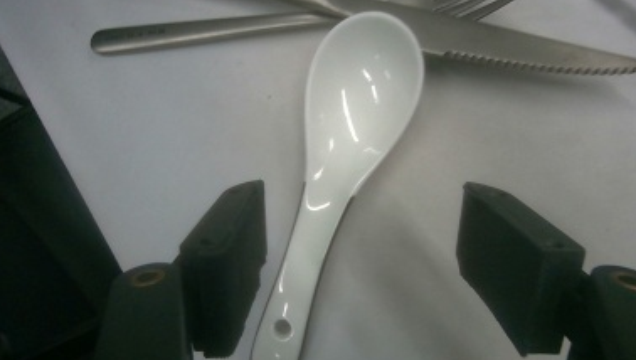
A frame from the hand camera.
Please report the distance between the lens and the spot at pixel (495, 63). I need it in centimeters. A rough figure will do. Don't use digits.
thirteen centimetres

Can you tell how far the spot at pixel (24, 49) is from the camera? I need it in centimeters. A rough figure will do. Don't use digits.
eighteen centimetres

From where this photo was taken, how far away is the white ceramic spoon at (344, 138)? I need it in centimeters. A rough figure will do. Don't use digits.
fourteen centimetres

